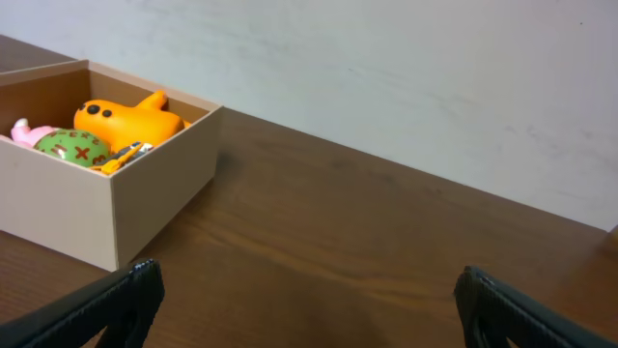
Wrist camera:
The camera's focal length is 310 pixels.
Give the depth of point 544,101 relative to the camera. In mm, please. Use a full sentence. From the viewpoint of this photo, point 544,101 is 524 millimeters away.
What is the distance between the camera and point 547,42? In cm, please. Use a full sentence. Point 547,42 sits 48.6 centimeters from the camera.
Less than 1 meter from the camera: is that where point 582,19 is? Yes
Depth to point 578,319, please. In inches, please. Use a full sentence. Relative to the camera, point 578,319 sits at a depth of 14.5 inches.
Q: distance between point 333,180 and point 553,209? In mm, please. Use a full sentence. The segment joining point 333,180 and point 553,209 has a length of 462 millimeters.
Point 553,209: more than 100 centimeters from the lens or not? No
